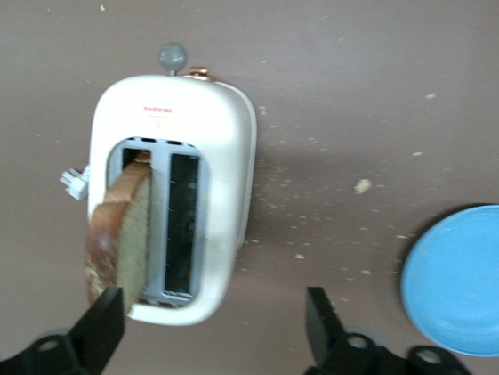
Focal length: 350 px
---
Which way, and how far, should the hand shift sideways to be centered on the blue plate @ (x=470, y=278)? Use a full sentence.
To line the gripper up with the blue plate @ (x=470, y=278), it needs to move 0.31 m right.
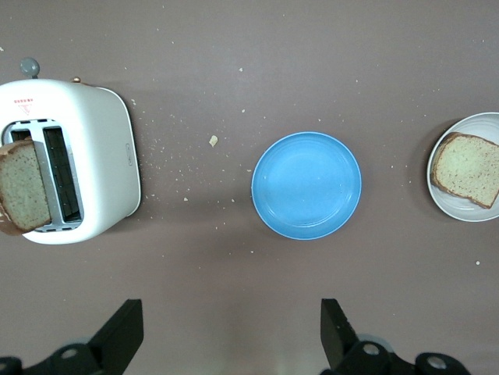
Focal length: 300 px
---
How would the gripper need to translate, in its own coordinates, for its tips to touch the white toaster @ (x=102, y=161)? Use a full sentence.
Relative to the gripper's fingertips, the white toaster @ (x=102, y=161) is positioned 0.20 m left, 0.08 m up and 0.26 m forward.
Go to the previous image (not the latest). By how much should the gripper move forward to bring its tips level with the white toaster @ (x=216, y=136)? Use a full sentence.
The fingertips would come level with the white toaster @ (x=216, y=136) after a forward move of 0.12 m.
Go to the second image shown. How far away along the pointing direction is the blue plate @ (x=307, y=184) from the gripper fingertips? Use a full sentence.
Along the tool axis, the blue plate @ (x=307, y=184) sits beyond the tool tip by 0.40 m.
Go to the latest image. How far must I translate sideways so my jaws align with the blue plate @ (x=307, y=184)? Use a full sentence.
The left/right displacement of the blue plate @ (x=307, y=184) relative to the tool tip is 0.11 m right.
